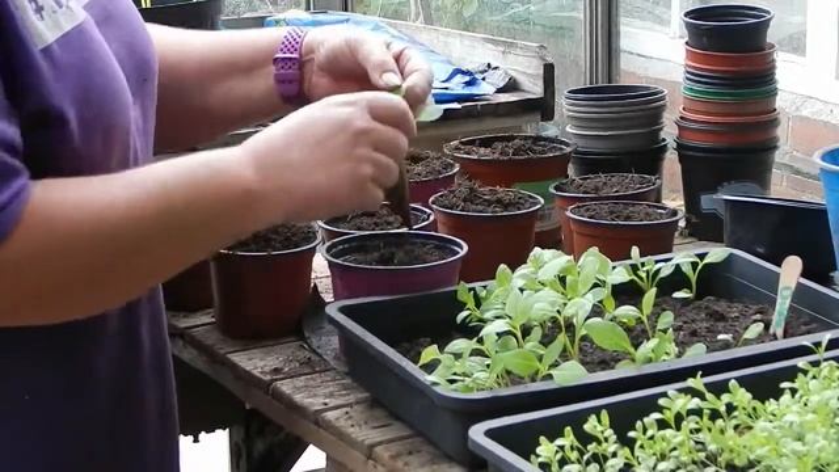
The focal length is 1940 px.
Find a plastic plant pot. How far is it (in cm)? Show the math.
Pixel: (392, 274)
Edge pixels: (329, 269), (462, 260)
Apparent size = sqrt((462 - 329)^2 + (269 - 260)^2) = 133 px
Actual size: about 14.3 cm
Depth = focal length * actual size / apparent size = 1940 * 14.3 / 133 = 208.6 cm
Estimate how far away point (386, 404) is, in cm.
196.7
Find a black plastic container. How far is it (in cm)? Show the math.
Pixel: (780, 231)
Edge pixels: (721, 207), (833, 252)
Apparent size = sqrt((833 - 721)^2 + (252 - 207)^2) = 121 px
Actual size: about 13.8 cm
Depth = focal length * actual size / apparent size = 1940 * 13.8 / 121 = 221.3 cm
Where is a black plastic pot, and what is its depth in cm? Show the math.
Pixel: (720, 181)
Edge pixels: (686, 211), (776, 148)
Apparent size = sqrt((776 - 686)^2 + (211 - 148)^2) = 110 px
Actual size: about 14.4 cm
Depth = focal length * actual size / apparent size = 1940 * 14.4 / 110 = 254.0 cm
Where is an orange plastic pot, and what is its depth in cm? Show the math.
Pixel: (521, 175)
Edge pixels: (460, 139), (559, 220)
Apparent size = sqrt((559 - 460)^2 + (220 - 139)^2) = 128 px
Actual size: about 16.2 cm
Depth = focal length * actual size / apparent size = 1940 * 16.2 / 128 = 245.5 cm
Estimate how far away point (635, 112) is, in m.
2.550
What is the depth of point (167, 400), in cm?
189.3
